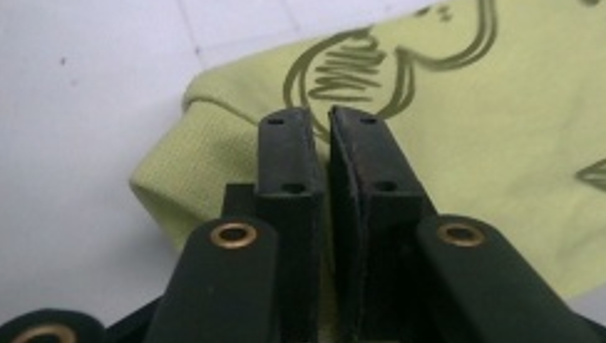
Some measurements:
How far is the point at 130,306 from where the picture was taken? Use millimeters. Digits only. 117
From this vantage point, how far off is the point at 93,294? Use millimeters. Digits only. 117
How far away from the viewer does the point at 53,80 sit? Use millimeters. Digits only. 143
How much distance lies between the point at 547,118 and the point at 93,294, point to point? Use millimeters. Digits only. 128
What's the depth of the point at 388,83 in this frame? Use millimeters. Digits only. 154
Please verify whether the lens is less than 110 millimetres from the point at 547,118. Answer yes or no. no
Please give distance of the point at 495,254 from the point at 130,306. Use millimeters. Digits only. 79
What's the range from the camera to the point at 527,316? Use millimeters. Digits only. 62
